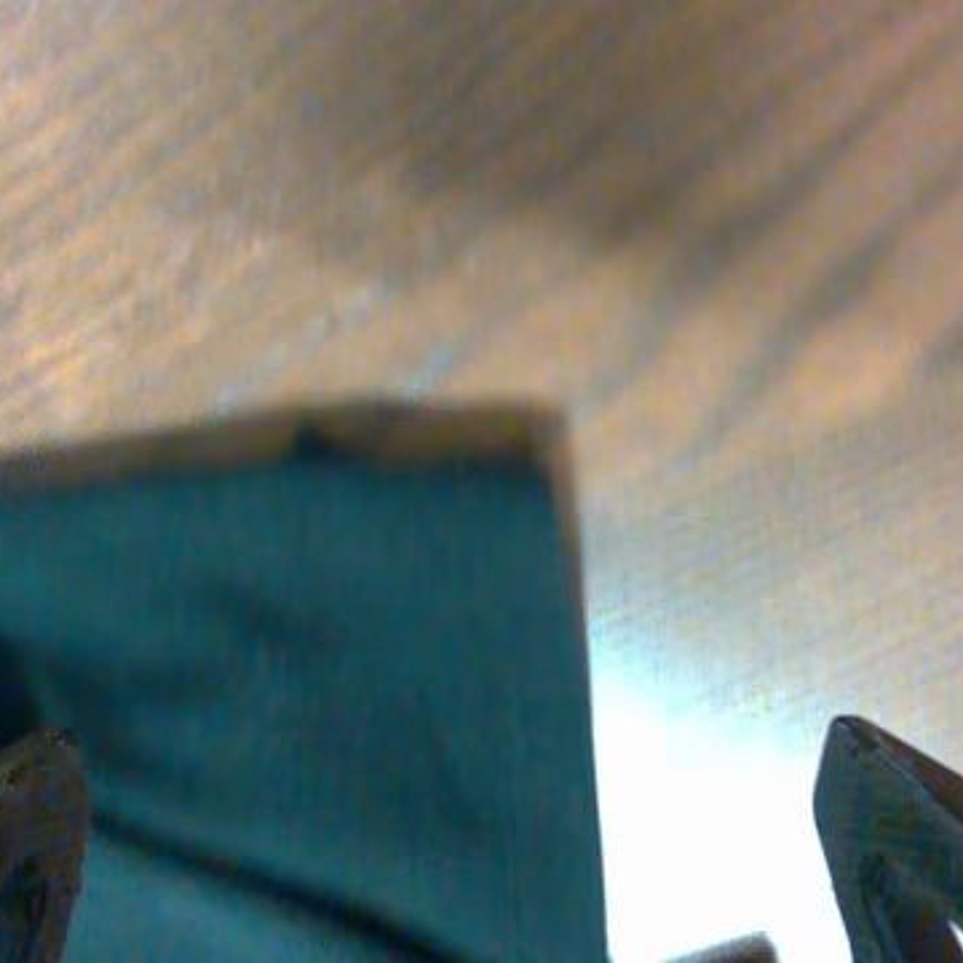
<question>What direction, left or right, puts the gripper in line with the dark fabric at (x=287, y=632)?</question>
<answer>Left</answer>
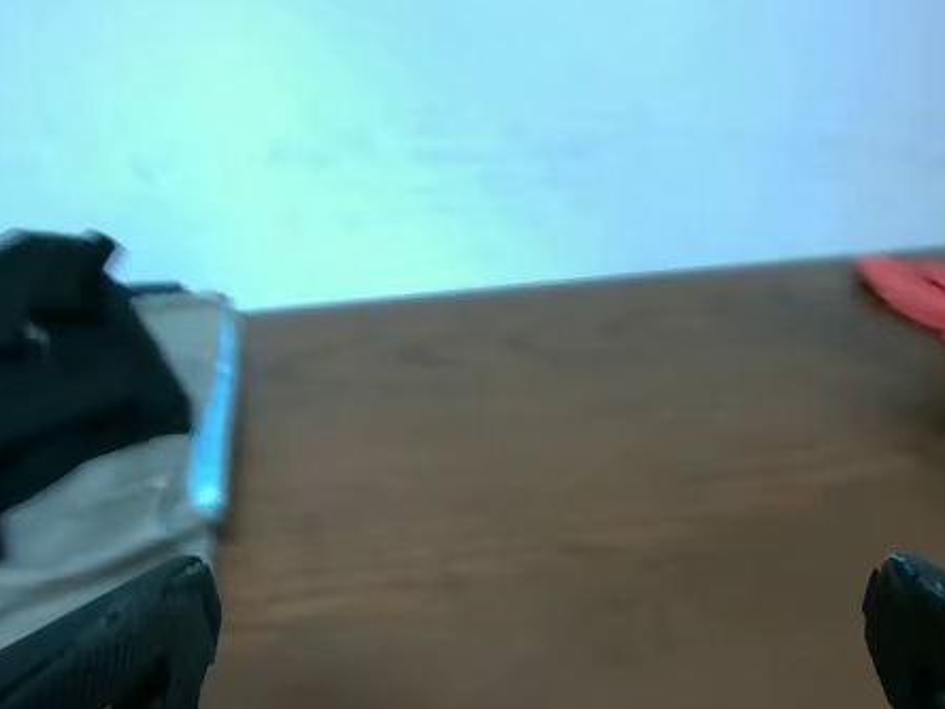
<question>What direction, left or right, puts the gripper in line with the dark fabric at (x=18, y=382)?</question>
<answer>Left</answer>
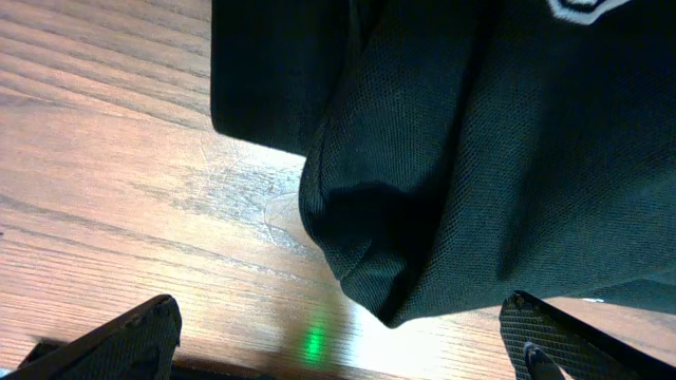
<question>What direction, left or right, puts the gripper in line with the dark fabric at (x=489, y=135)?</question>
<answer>Right</answer>
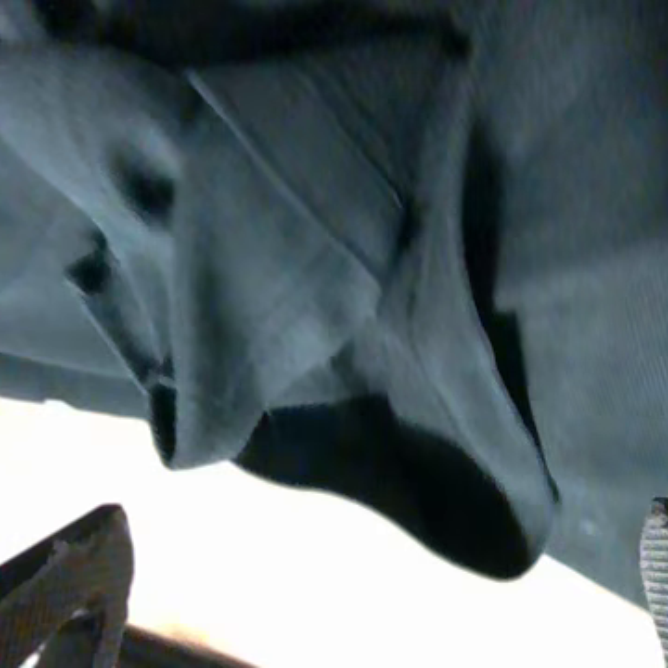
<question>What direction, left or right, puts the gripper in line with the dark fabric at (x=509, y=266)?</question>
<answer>Right</answer>
